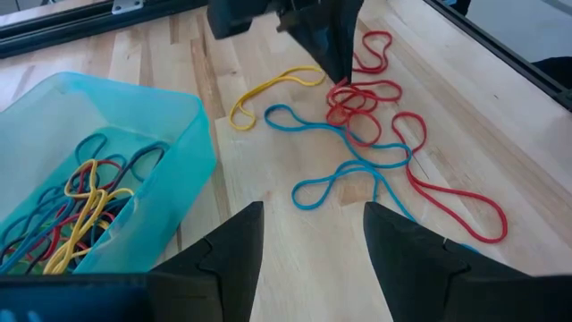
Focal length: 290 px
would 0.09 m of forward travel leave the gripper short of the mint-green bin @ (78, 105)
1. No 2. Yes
2
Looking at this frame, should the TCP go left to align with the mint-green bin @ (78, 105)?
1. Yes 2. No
1
